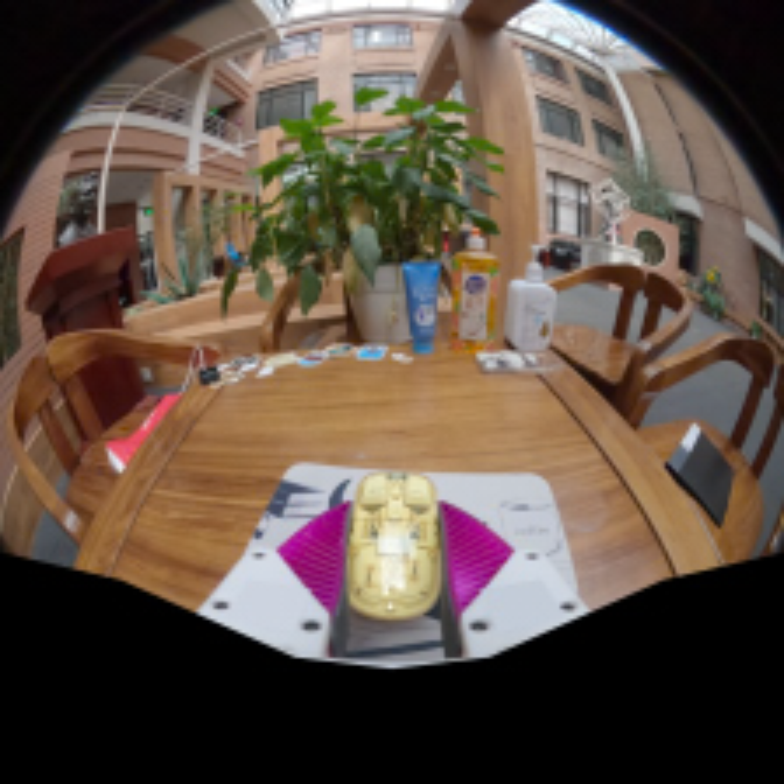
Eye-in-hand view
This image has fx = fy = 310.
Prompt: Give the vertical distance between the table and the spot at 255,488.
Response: Its height is 0.000 m.

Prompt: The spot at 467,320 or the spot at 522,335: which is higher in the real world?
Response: The spot at 467,320 is higher.

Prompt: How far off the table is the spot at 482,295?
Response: It's 0.103 m up.

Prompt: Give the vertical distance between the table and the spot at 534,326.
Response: It's 0.049 m up.

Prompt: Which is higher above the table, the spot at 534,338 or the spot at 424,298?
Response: The spot at 424,298 is higher.

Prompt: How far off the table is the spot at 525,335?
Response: It's 0.030 m up.

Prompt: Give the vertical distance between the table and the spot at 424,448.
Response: Its height is 0.000 m.

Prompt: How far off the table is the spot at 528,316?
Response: Its height is 0.065 m.

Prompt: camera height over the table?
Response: It's 0.214 m up.

